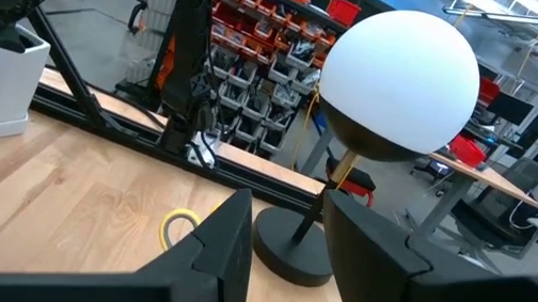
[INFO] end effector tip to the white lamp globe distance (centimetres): 34.3
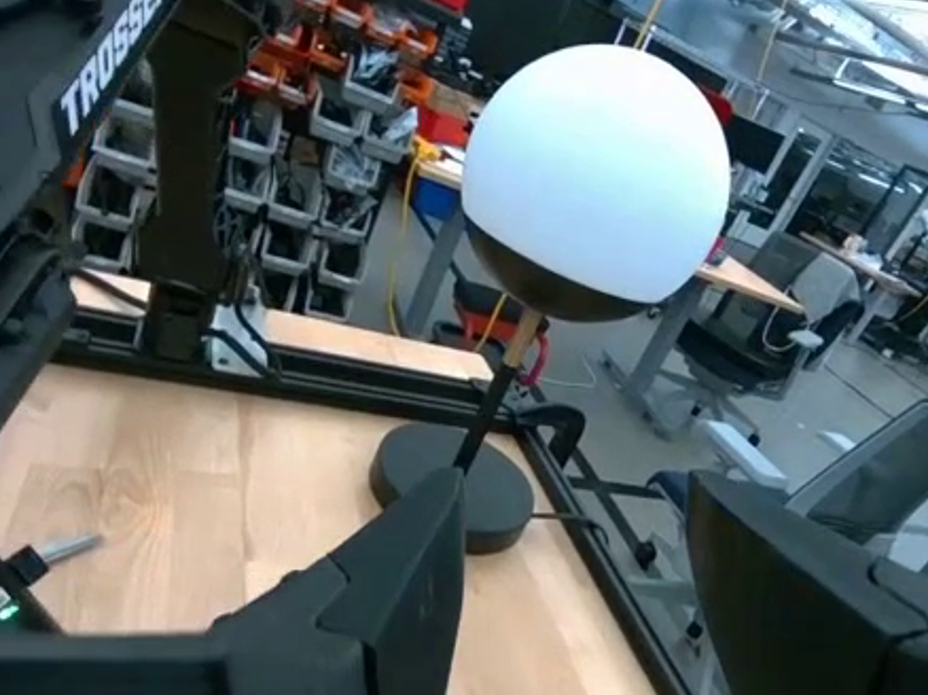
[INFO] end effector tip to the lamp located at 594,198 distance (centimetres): 36.9
